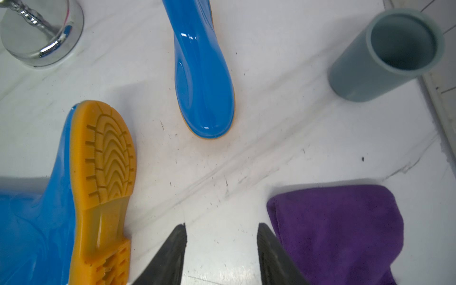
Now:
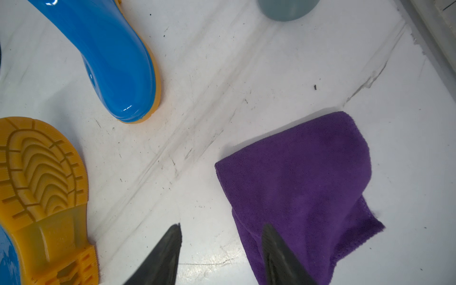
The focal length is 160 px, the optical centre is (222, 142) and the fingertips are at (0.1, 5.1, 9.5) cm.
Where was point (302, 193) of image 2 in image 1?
[348, 247]
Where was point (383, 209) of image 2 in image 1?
[404, 277]
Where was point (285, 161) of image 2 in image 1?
[332, 213]
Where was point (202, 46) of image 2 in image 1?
[275, 94]
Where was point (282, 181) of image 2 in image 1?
[330, 231]
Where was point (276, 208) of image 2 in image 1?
[324, 254]
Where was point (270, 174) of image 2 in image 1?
[320, 221]
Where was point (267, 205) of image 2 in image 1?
[316, 249]
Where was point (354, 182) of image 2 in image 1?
[391, 249]
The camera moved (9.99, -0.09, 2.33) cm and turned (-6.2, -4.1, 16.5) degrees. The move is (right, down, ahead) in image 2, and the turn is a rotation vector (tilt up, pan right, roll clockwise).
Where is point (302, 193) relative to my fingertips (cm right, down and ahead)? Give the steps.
Same point in image 1: (348, 247)
Lens distortion: small
Without the rotation = (348, 247) rotated by (6.2, 4.1, -16.5) degrees = (383, 189)
Parallax in x = 383 - 302 = 81 px
Pixels from centre = 383 - 222 = 161 px
Depth = (focal length * move right - pixels from centre * move ahead) / parallax = (160 * 9.99 - 161 * 2.33) / 81 = (1598.4 - 375.13) / 81 = 1223.27 / 81 = 15.1 cm
Right of the camera: about 7.6 cm
Down from the camera: about 4.5 cm
Offset = (right, down, depth) - fingertips = (7.6, 4.5, 15.1) - (0.1, 5.1, 9.5) = (7.5, -0.6, 5.6) cm
Between the fingers? no
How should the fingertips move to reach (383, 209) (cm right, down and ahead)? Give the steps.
Same point in image 1: (404, 277)
Lens distortion: small
Without the rotation = (404, 277) rotated by (6.2, 4.1, -16.5) degrees = (449, 203)
Parallax in x = 449 - 383 = 66 px
Pixels from centre = 449 - 222 = 227 px
Depth = (focal length * move right - pixels from centre * move ahead) / parallax = (160 * 9.99 - 227 * 2.33) / 66 = (1598.4 - 528.91) / 66 = 1069.49 / 66 = 16.2 cm
Right of the camera: about 16.3 cm
Down from the camera: about 6.4 cm
Offset = (right, down, depth) - fingertips = (16.3, 6.4, 16.2) - (0.1, 5.1, 9.5) = (16.2, 1.3, 6.7) cm
Between the fingers? no
